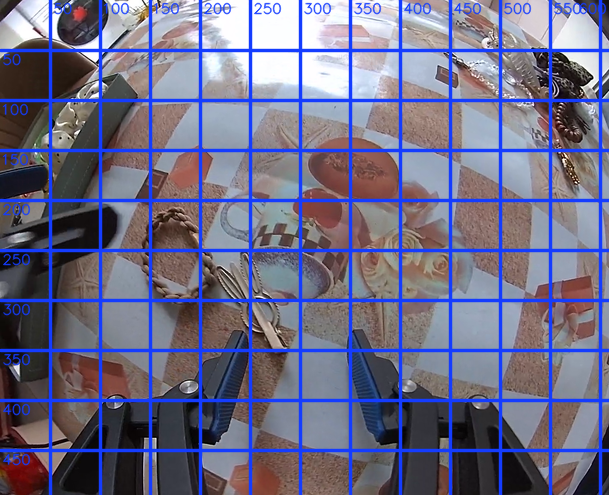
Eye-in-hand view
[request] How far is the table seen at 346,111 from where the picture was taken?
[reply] Judging by eye, the table seen at 346,111 is 6.1 in from the camera.
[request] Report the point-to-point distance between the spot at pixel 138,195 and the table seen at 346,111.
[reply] A straight line from the spot at pixel 138,195 to the table seen at 346,111 would be 6.1 in long.
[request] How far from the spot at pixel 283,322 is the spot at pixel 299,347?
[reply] Going straight from the spot at pixel 299,347 to the spot at pixel 283,322 covers 0.6 in.
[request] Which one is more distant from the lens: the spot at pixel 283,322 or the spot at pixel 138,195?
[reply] Between the spot at pixel 283,322 and the spot at pixel 138,195, the object deeper in the scene is the spot at pixel 138,195.
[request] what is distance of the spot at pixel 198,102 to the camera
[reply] The spot at pixel 198,102 has a depth from the camera of 6.6 in.
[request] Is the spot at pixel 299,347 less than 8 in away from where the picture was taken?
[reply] Yes.
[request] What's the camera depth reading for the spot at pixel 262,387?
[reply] The distance from the camera to the spot at pixel 262,387 is 4.8 in.
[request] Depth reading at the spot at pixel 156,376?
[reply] Judging by eye, the spot at pixel 156,376 is 4.9 in from the camera.
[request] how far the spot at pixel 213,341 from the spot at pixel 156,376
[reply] Straight-line distance, the spot at pixel 213,341 to the spot at pixel 156,376: 2.0 in.
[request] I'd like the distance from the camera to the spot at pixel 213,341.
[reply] The spot at pixel 213,341 lies at roughly 5.0 in from the camera.
